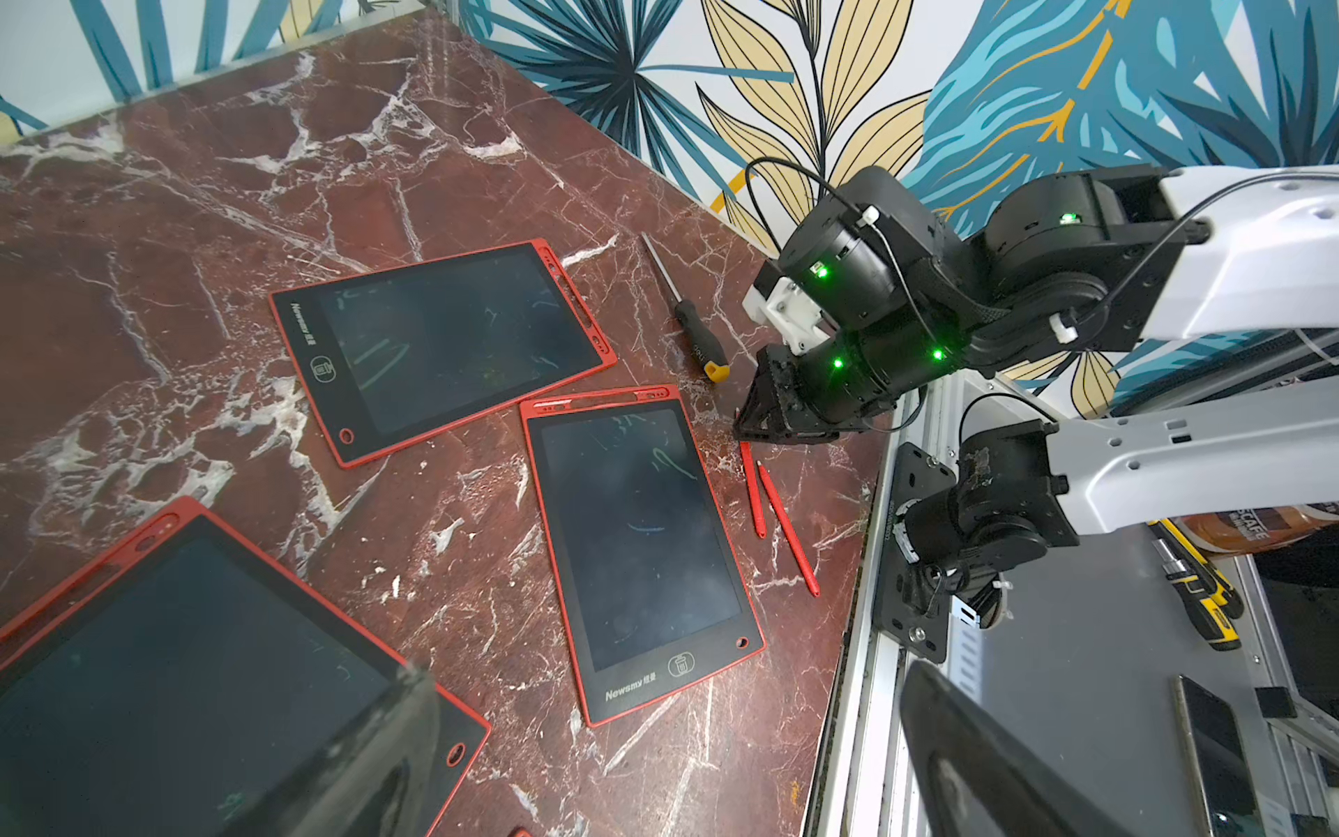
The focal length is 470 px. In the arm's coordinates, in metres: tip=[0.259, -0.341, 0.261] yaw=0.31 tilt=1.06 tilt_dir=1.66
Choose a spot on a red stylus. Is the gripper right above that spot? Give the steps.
Red stylus: at (769, 486)
Where the gripper would land: (527, 707)
Gap right in the image ≈ 0.191 m
Gap up in the image ≈ 0.164 m
Image right, in the arm's axes = (cos(yaw), sin(yaw)) = (cos(0.31), sin(0.31)) = (0.952, 0.305)
Image up, in the arm's axes = (-sin(yaw), cos(yaw)) = (-0.305, 0.952)
Move = gap right * image right + gap up * image up = 0.191 * (0.952, 0.305) + 0.164 * (-0.305, 0.952) = (0.132, 0.214) m
Target = tip + move = (0.259, -0.341) + (0.132, 0.214) = (0.391, -0.127) m
Distance to move = sqrt(0.132^2 + 0.214^2) = 0.251 m
Lined up (within 0.02 m)? 0.251 >= 0.02, so no
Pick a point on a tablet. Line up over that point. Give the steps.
Tablet: at (425, 344)
Where the gripper would land: (527, 707)
Gap right in the image ≈ -0.113 m
Gap up in the image ≈ 0.231 m
Image right, in the arm's axes = (cos(yaw), sin(yaw)) = (cos(0.31), sin(0.31)) = (0.952, 0.305)
Image up, in the arm's axes = (-sin(yaw), cos(yaw)) = (-0.305, 0.952)
Move = gap right * image right + gap up * image up = -0.113 * (0.952, 0.305) + 0.231 * (-0.305, 0.952) = (-0.178, 0.185) m
Target = tip + move = (0.259, -0.341) + (-0.178, 0.185) = (0.081, -0.156) m
Distance to move = sqrt((-0.178)^2 + 0.185^2) = 0.257 m
Lined up before the move (within 0.02 m)? 0.257 >= 0.02, so no
